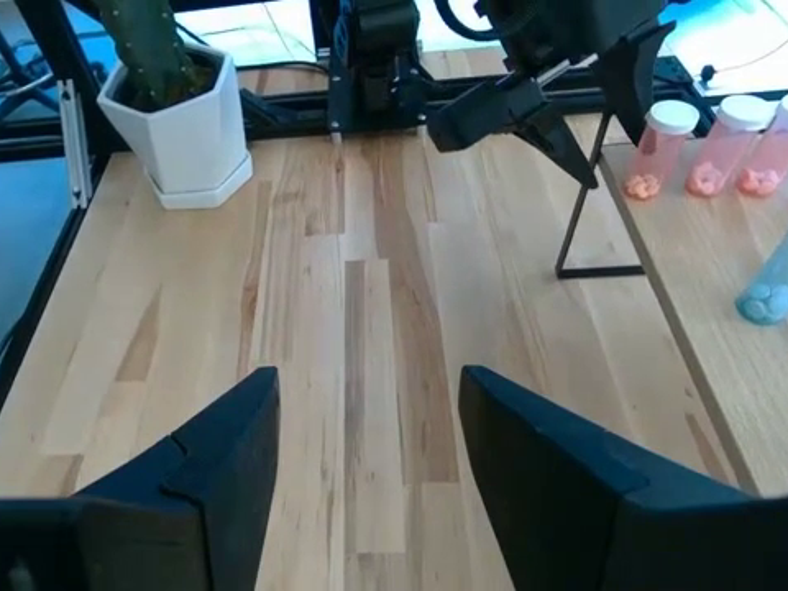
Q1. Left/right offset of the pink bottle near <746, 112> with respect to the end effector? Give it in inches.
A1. 9.2 inches right.

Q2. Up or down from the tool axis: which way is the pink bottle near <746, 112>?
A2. Up.

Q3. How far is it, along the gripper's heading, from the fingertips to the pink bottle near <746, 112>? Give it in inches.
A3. Roughly 9.1 inches.

